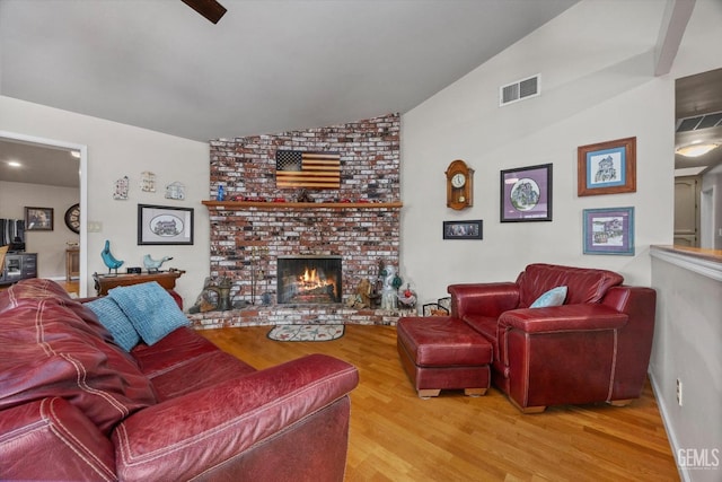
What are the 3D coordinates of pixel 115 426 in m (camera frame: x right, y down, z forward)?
(-0.57, 0.43, 0.65)

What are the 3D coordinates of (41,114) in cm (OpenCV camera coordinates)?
(-316, -125, 276)

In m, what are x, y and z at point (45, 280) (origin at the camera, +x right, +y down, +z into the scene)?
(-1.72, 0.21, 1.52)

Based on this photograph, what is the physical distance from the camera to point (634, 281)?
2344 millimetres

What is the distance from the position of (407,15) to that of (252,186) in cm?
274

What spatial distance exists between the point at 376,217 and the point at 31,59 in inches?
138

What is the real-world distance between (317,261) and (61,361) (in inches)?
133

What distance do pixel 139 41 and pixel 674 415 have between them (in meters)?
4.36

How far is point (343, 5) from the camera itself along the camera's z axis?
7.02 feet

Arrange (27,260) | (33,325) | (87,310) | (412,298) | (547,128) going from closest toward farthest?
(33,325) → (87,310) → (547,128) → (412,298) → (27,260)

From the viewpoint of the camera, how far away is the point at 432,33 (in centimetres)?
260

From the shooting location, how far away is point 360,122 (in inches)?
156

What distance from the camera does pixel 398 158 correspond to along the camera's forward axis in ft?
12.8

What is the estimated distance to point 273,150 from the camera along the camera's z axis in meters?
3.96

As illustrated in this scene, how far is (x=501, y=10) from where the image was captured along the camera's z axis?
2.49 meters

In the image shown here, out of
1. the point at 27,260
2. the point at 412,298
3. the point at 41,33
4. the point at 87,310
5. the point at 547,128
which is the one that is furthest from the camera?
the point at 27,260

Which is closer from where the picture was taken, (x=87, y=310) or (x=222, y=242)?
(x=87, y=310)

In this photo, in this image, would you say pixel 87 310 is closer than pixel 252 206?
Yes

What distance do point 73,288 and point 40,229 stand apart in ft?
7.88

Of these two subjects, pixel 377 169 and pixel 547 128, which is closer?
pixel 547 128

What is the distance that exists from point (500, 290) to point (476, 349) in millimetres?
863

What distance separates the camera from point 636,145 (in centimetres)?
233

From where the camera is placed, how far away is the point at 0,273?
15.6ft
